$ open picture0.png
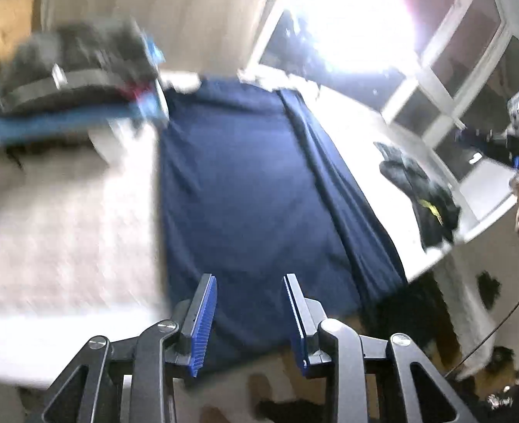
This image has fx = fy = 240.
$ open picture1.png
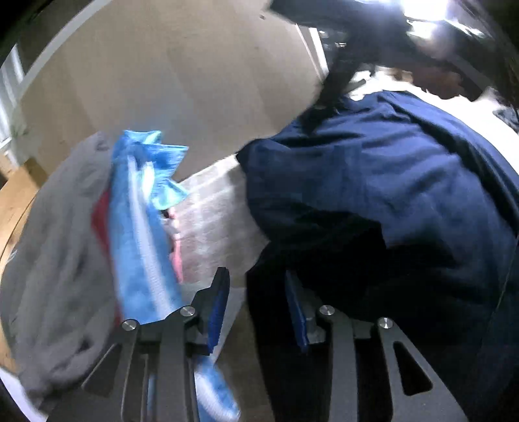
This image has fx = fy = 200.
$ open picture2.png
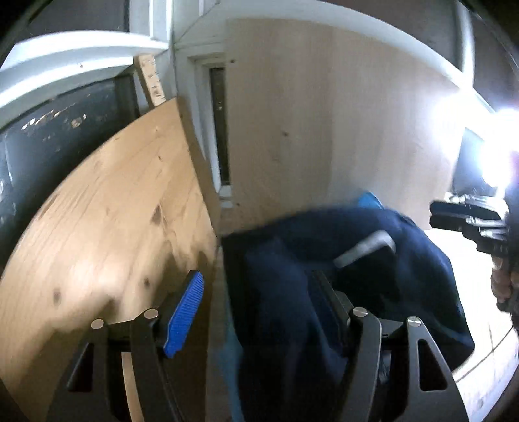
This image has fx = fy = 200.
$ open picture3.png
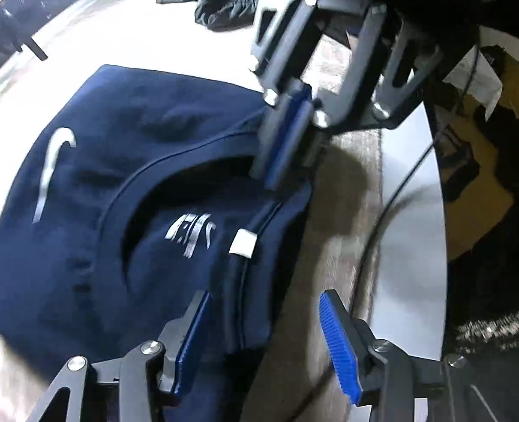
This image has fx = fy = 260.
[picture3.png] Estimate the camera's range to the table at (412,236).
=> 0.160 meters
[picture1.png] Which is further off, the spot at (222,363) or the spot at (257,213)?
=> The spot at (257,213)
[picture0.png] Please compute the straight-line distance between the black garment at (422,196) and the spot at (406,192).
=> 0.056 meters
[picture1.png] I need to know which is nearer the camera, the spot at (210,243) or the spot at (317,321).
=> The spot at (317,321)
